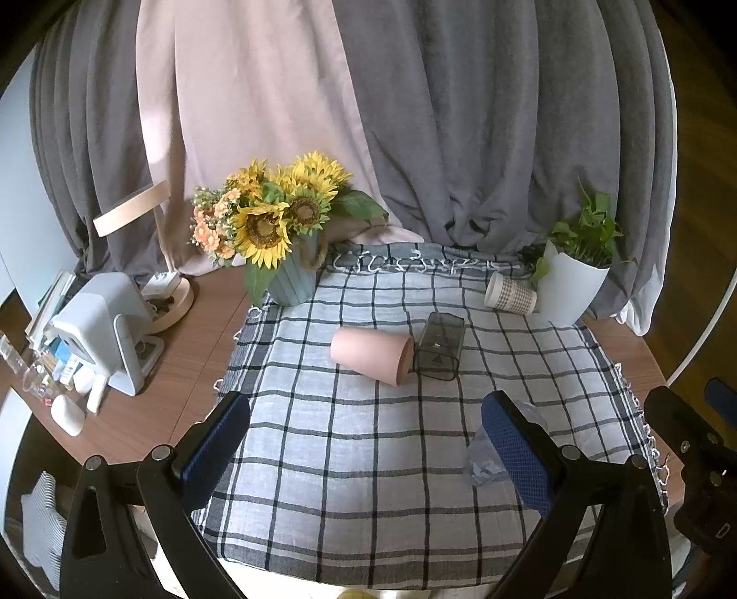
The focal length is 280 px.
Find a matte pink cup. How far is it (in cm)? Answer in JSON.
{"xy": [377, 354], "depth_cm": 36.5}
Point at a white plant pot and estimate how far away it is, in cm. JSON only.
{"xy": [571, 284], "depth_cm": 40.1}
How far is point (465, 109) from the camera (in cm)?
38.5
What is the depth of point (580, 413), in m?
0.324
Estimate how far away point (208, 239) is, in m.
0.338
